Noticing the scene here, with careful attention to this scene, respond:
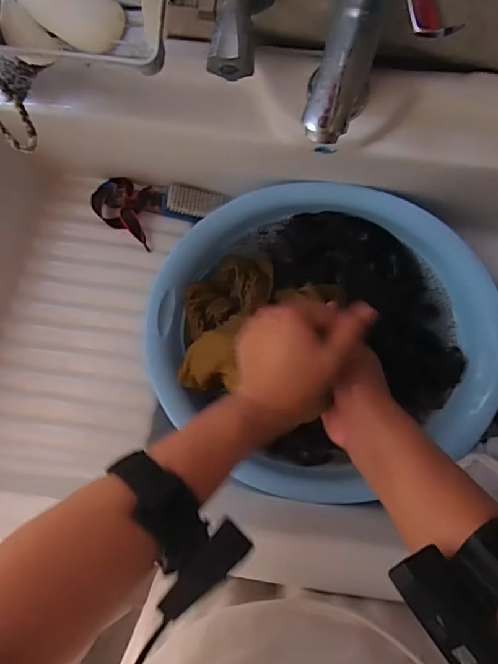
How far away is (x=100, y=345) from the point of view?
0.642m

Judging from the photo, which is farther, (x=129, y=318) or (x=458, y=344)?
(x=129, y=318)

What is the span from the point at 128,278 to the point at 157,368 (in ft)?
0.613

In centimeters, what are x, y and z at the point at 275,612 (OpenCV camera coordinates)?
(2.3, 23.9, 40.6)

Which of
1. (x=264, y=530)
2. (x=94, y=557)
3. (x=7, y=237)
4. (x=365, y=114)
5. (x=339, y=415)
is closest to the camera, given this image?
(x=94, y=557)

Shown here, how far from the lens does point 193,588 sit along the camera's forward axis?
0.303 m

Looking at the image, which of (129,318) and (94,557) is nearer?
(94,557)

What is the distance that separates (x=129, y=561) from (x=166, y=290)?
0.985 ft

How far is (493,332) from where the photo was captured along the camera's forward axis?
0.528 m

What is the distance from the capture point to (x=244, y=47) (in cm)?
35.1

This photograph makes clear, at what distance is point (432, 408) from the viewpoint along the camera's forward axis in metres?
0.547

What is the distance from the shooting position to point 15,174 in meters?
0.550

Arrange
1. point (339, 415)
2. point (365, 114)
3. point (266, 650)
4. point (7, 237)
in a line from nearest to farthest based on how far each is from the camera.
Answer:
point (266, 650) → point (339, 415) → point (365, 114) → point (7, 237)

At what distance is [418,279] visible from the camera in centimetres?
56.6

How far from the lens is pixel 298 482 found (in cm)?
53.2

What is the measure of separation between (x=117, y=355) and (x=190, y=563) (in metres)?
0.395

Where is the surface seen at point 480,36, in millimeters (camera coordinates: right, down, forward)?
(190, -243, 391)

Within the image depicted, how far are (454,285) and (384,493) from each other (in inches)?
11.33

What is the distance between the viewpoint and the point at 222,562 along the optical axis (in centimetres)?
31.5

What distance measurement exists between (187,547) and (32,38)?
0.382 meters

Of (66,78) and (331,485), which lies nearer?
(66,78)

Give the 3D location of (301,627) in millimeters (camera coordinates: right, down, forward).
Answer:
(41, 234, 377)

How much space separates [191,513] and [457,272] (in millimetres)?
405
